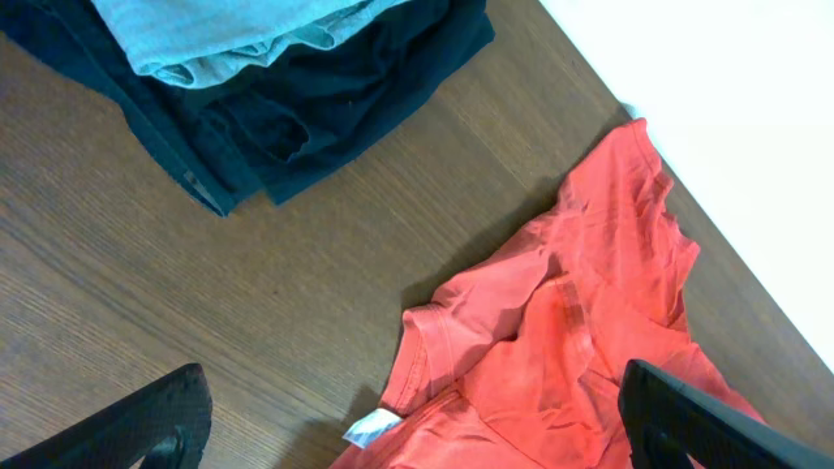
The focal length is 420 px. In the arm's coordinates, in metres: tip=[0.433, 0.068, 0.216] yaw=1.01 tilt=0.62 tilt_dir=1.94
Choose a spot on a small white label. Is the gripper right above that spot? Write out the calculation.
Small white label: at (381, 421)
Where the gripper would land: (292, 290)
Offset right in the picture ≈ 0.066 m
Offset up in the picture ≈ -0.100 m
Picture right, in the arm's axes = (cos(yaw), sin(yaw)) = (cos(1.01), sin(1.01)) = (0.532, 0.847)
Picture up, in the arm's axes = (-sin(yaw), cos(yaw)) = (-0.847, 0.532)
Move = offset right · picture right + offset up · picture up = 0.066 · (0.532, 0.847) + (-0.100) · (-0.847, 0.532) = (0.120, 0.003) m
Target = tip + move = (0.433, 0.068) + (0.120, 0.003) = (0.553, 0.071) m
Length of the move = √(0.120² + 0.003²) = 0.120 m
Lined up (within 0.02 m)? 0.120 ≥ 0.02, so no
